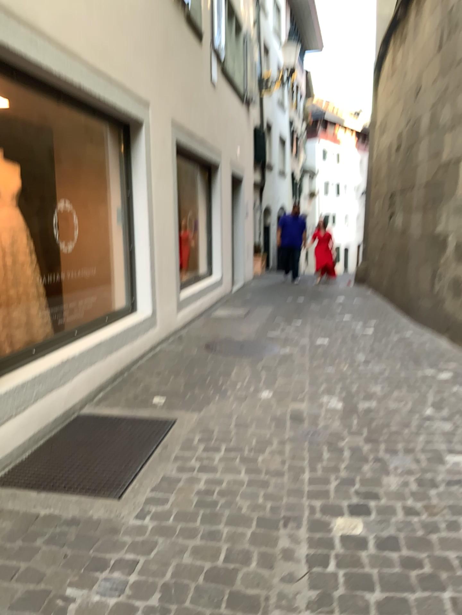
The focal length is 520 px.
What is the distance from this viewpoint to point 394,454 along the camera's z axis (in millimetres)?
2664

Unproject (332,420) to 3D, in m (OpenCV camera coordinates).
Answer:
(0.63, 0.74, 3.18)

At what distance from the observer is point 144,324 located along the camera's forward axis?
179 inches

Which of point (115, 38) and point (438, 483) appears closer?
point (438, 483)

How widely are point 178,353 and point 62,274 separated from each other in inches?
60.6

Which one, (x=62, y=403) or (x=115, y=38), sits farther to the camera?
(x=115, y=38)

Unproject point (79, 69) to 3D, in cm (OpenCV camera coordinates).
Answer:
(-96, -147, 329)

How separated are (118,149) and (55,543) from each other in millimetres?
3436

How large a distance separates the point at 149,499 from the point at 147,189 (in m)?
2.98

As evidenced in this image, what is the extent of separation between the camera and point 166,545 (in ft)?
6.32

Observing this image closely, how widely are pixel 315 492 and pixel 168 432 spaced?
1.02m

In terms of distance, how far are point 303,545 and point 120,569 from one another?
2.21 ft

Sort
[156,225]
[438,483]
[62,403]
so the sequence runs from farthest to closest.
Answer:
[156,225], [62,403], [438,483]

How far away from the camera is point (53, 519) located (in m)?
2.17

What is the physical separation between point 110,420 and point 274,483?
1233mm

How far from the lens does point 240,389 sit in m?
3.80

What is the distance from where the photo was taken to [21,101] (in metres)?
3.09

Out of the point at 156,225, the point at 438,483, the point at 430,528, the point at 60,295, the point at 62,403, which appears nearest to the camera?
the point at 430,528

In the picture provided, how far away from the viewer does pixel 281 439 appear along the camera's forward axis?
291cm

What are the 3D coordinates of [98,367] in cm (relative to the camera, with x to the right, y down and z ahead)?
(-93, 48, 367)

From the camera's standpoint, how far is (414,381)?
380cm

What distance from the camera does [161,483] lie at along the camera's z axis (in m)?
2.45

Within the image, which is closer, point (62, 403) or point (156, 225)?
point (62, 403)
